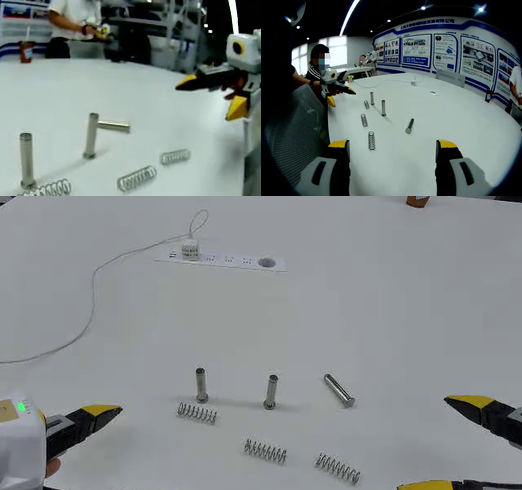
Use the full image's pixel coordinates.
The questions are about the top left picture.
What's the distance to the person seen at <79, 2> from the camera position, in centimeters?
About 155.5 centimeters.
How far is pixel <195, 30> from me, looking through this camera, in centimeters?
About 339.8 centimeters.
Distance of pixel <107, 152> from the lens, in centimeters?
About 28.1 centimeters.
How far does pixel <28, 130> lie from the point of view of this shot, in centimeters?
About 29.6 centimeters.
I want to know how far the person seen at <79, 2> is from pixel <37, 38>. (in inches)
About 46.0 inches.
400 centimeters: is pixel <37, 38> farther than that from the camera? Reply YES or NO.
NO.
